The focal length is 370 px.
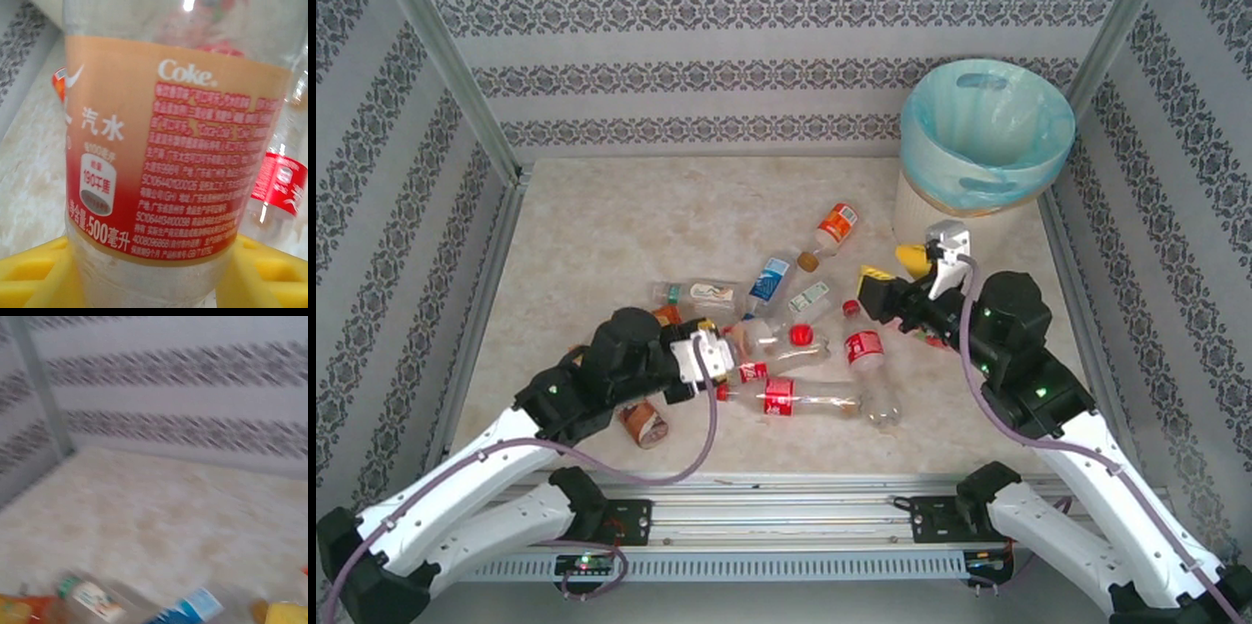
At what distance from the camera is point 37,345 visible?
0.874m

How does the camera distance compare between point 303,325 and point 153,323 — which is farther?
point 153,323

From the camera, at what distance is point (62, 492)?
81.5 centimetres

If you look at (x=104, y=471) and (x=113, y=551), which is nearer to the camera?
(x=113, y=551)

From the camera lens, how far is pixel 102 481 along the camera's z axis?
0.814 meters

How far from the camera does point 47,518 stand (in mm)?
742

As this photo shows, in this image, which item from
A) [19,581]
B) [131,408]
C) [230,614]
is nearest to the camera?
[230,614]

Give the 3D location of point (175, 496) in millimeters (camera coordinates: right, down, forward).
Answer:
(40, 50, 706)

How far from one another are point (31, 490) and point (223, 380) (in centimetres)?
49.8

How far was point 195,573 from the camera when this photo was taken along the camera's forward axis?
0.538 m

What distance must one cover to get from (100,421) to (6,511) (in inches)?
11.90

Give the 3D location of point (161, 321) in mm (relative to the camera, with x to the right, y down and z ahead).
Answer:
(12, -262, 661)

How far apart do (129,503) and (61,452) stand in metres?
0.375

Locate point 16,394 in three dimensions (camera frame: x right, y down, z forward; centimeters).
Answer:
(-33.2, -18.2, 88.0)

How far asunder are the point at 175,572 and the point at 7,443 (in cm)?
55.2

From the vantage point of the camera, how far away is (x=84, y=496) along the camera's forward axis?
77.9 cm

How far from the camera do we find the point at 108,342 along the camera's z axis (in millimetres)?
751

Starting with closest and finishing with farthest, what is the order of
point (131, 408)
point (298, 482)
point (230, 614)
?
point (230, 614)
point (298, 482)
point (131, 408)

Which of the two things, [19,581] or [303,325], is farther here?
[19,581]

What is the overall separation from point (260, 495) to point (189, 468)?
0.567 ft

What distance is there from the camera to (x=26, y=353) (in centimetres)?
87.1

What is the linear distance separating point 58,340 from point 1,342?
0.132m

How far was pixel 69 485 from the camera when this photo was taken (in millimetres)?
836
